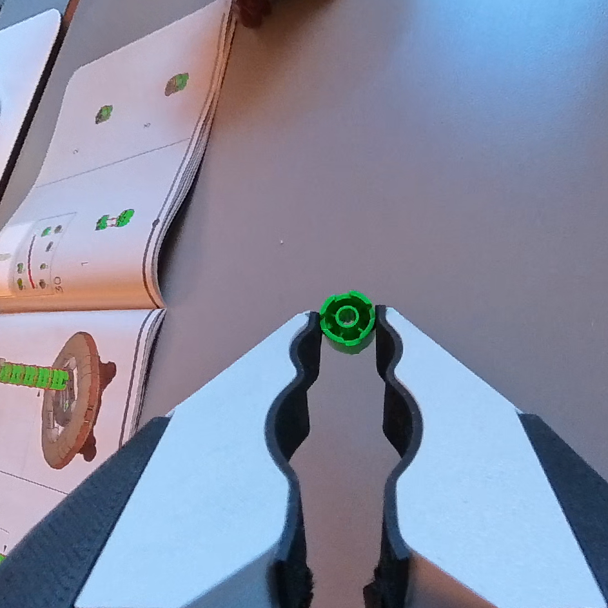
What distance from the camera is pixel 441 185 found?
19.4cm

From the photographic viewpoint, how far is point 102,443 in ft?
0.856

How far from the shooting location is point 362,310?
0.487 ft

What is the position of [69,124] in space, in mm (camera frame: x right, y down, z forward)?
(-164, -123, 407)

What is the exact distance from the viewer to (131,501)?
0.078m

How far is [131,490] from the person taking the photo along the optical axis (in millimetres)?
80

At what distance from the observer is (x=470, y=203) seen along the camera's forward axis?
0.184 metres

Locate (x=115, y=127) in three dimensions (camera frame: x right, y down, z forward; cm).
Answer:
(-11.8, -10.8, 36.2)

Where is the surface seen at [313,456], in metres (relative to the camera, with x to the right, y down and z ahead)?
(0.004, 0.058, 0.187)

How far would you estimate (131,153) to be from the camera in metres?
0.334

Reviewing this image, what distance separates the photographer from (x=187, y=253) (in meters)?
0.274

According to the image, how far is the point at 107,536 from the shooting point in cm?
7.3
